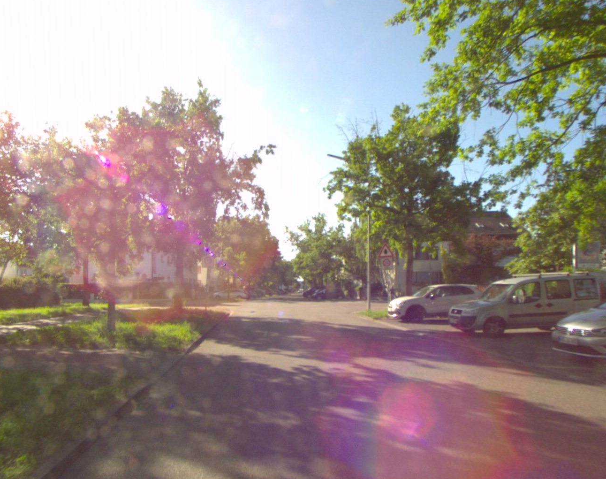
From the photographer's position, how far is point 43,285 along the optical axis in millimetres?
32240

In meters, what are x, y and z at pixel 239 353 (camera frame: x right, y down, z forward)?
(-1.66, 2.87, 10.43)

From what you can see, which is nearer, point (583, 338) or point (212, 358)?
point (583, 338)

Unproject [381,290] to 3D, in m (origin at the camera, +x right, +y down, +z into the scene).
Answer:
(8.59, 5.97, 49.85)

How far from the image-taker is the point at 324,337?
13652 millimetres

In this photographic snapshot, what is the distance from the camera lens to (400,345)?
12061 mm

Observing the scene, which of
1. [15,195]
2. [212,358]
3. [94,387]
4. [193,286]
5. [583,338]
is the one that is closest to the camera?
[94,387]

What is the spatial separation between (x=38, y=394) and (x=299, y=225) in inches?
2160

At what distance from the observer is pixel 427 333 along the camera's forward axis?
15103 millimetres

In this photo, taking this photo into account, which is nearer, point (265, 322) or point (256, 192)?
point (265, 322)

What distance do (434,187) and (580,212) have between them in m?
10.1

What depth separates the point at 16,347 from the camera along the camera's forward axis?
984 cm

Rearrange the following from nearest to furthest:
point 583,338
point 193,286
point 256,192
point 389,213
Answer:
point 583,338 → point 256,192 → point 389,213 → point 193,286

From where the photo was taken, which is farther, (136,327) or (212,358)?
(136,327)

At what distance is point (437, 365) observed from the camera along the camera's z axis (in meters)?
9.00

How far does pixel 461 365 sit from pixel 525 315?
4.95 metres

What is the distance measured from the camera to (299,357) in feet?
32.5

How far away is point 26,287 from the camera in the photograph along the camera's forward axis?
30.0m

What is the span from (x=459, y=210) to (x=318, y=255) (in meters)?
32.7

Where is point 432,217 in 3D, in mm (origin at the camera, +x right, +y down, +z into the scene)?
(6079, -970, 21775)

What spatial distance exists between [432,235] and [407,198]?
2.05 meters

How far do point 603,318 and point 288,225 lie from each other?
5110 centimetres

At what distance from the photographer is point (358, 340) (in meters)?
12.9
